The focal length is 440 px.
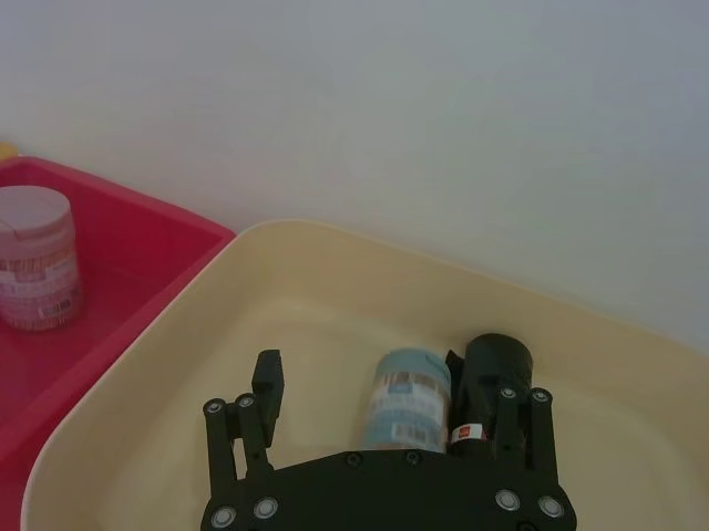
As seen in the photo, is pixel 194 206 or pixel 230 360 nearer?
pixel 230 360

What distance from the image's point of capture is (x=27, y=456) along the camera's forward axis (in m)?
0.16

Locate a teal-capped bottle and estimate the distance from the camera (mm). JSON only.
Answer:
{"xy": [409, 399], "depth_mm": 253}

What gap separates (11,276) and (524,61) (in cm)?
33.5

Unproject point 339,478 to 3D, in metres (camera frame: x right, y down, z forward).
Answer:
(-0.004, 0.052, 0.106)

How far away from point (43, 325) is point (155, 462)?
0.12m

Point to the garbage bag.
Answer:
(487, 382)

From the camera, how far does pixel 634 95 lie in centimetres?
27.2

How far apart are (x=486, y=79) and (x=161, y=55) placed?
0.822 feet

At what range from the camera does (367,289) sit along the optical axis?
0.34 metres

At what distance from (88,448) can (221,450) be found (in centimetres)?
7.7

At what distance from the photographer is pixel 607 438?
31.9 centimetres

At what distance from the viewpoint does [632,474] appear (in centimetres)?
29.8

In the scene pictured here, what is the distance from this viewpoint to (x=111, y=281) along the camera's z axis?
320 millimetres

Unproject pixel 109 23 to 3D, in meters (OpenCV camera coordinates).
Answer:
(-0.195, -0.191, 0.340)

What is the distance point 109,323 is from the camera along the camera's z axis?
29.2 centimetres

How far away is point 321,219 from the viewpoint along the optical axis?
37.7 cm

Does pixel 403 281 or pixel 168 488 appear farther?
pixel 403 281

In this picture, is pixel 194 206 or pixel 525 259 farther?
pixel 194 206
